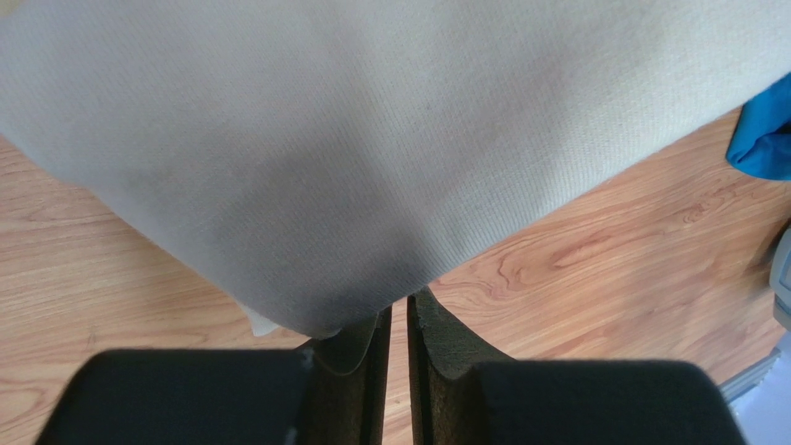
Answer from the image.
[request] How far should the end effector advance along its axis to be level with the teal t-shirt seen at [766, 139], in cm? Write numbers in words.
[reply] Thirteen centimetres
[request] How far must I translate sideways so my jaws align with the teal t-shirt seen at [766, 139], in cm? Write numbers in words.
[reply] Right twenty-four centimetres
